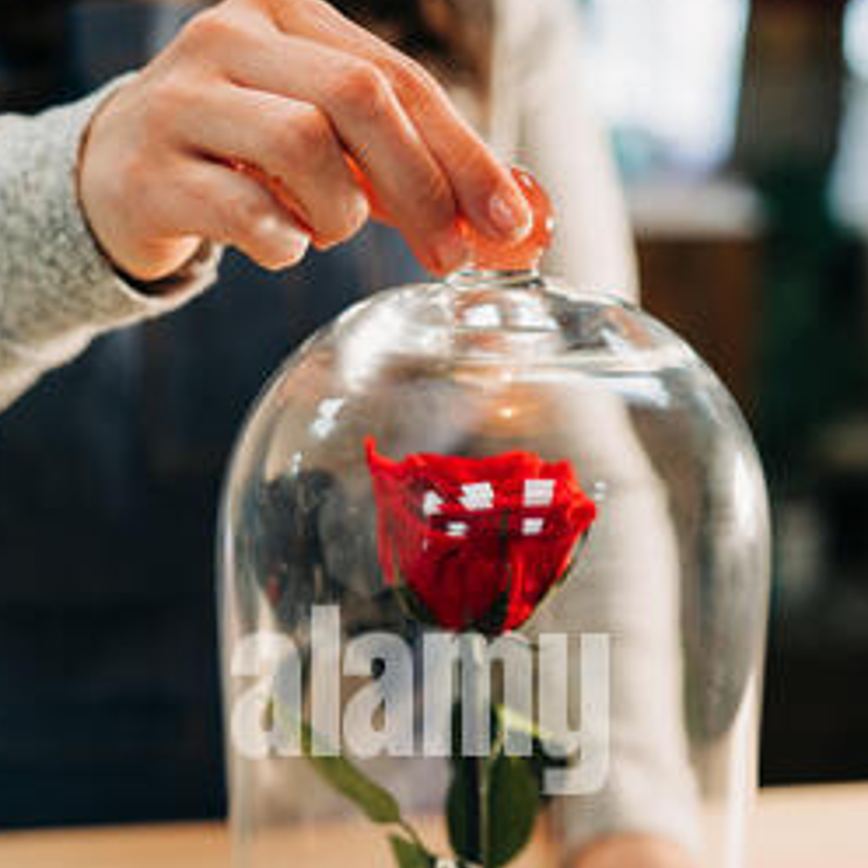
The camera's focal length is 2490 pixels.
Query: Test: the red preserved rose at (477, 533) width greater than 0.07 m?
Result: No
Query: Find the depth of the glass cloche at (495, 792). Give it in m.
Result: About 0.716 m
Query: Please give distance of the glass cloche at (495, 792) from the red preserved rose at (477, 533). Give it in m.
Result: About 0.079 m
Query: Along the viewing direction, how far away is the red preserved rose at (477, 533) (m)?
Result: About 0.683 m
